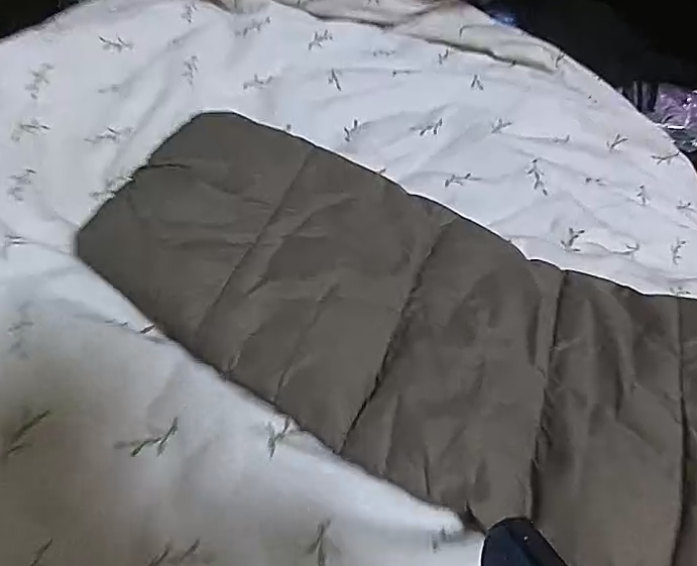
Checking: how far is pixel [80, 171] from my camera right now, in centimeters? 30.4 cm
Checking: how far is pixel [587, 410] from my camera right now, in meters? 0.252 m
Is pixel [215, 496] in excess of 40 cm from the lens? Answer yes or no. no
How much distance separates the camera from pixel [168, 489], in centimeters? 20.4 cm
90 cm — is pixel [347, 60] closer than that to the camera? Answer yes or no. yes
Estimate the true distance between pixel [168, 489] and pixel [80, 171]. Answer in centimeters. 18.5 cm
